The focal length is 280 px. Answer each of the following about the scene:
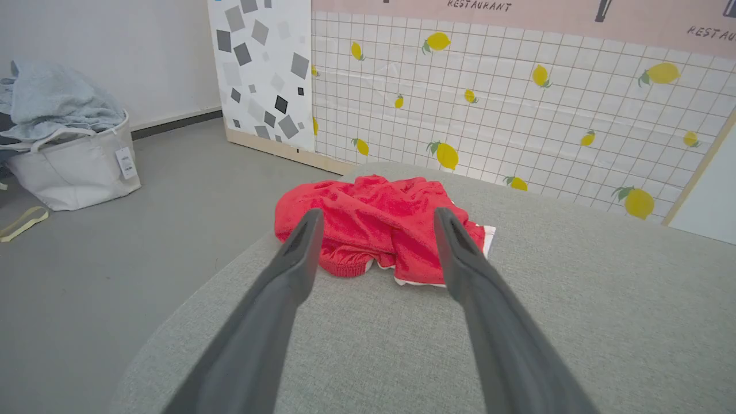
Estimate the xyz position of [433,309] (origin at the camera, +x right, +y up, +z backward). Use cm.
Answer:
(6.3, -10.4, -26.0)

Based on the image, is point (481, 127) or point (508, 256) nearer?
point (508, 256)

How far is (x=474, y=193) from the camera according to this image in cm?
46.0

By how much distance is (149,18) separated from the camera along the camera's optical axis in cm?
137.3

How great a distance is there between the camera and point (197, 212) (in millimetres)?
1033

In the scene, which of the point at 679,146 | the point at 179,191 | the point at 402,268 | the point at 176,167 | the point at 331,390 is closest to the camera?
the point at 331,390

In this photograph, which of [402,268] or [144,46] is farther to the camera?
[144,46]

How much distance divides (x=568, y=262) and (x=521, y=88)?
0.69 meters

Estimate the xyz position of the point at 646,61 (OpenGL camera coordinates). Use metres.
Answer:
(0.719, 0.348, -0.684)

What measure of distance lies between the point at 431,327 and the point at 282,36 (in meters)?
1.19

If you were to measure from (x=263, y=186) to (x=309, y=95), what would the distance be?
0.43 meters

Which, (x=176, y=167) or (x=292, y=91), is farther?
(x=176, y=167)

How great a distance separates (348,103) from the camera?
110.6 cm

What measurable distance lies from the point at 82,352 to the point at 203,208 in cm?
56.3

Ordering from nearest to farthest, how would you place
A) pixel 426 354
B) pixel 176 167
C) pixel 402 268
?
pixel 426 354, pixel 402 268, pixel 176 167

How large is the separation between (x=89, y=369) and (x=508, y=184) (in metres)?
1.21

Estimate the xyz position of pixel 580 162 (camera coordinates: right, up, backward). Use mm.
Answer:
(657, 105, -847)

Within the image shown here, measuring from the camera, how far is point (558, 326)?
0.25 m

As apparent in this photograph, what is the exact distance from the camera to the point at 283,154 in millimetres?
1399

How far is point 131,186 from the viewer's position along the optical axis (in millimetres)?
1099

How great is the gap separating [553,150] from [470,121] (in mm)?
270

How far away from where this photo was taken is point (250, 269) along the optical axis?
300mm

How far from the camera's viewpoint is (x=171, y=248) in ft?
2.87
